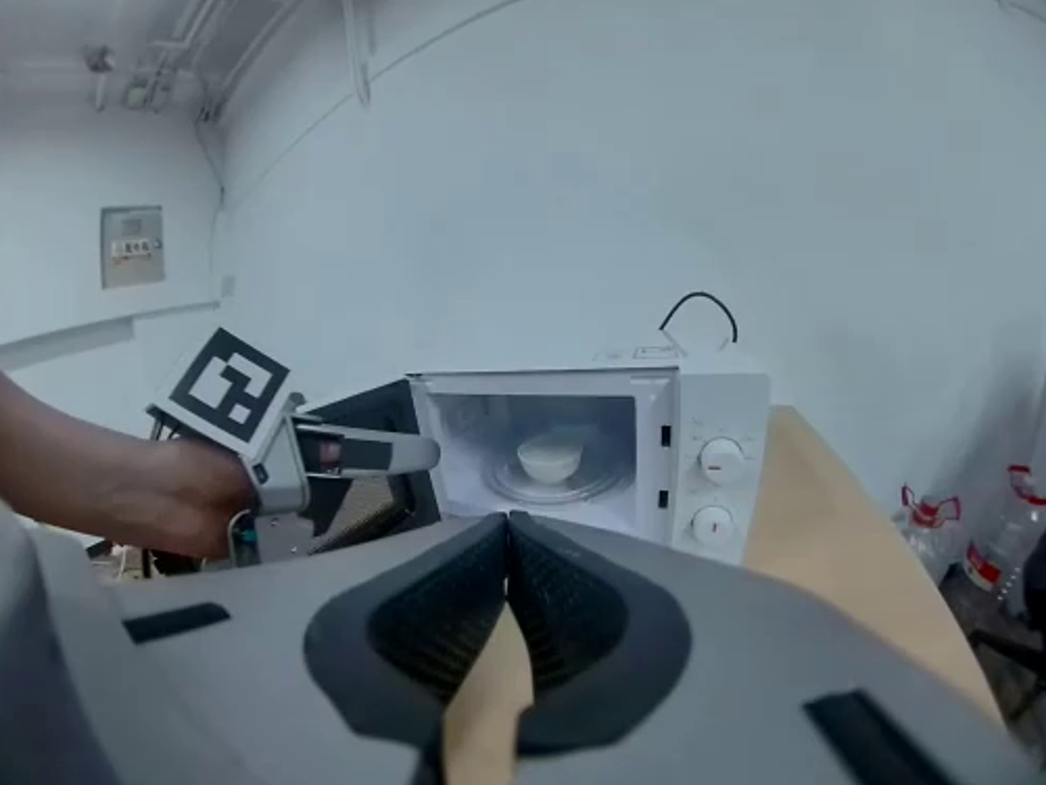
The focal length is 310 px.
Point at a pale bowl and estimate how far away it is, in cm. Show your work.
Location: (552, 454)
Opposite edges: (523, 468), (583, 448)
Apparent size = sqrt((583 - 523)**2 + (468 - 448)**2) = 63 px
Real size ~ 8.9 cm
Distance = focal length * real size / apparent size = 310 * 8.9 / 63 = 43.8 cm
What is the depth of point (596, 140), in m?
0.72
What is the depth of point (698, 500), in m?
0.25
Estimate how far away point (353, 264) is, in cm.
112.8
